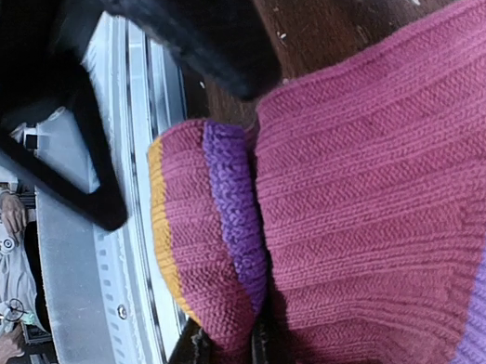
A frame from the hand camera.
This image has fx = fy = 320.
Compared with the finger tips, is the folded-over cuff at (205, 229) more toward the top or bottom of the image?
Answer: top
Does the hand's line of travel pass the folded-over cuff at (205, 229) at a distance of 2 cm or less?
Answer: no
